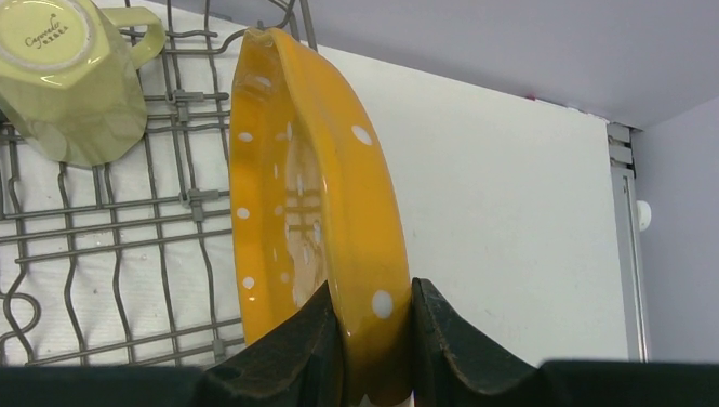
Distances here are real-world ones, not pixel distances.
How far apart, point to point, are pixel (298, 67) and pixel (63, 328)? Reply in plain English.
That's roughly 11.5 inches.
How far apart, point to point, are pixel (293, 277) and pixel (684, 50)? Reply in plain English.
That's roughly 17.4 inches.
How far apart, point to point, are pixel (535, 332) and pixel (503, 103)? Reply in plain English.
That's roughly 9.6 inches.
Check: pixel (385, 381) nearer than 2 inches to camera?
No
